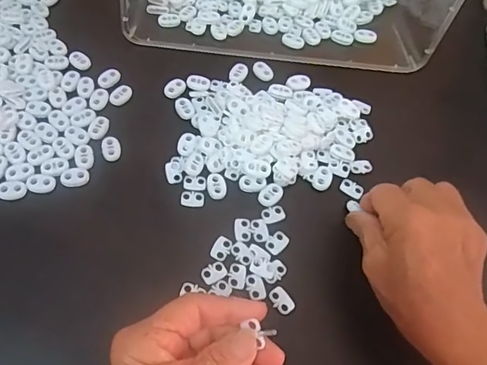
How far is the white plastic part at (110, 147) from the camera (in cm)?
37.7
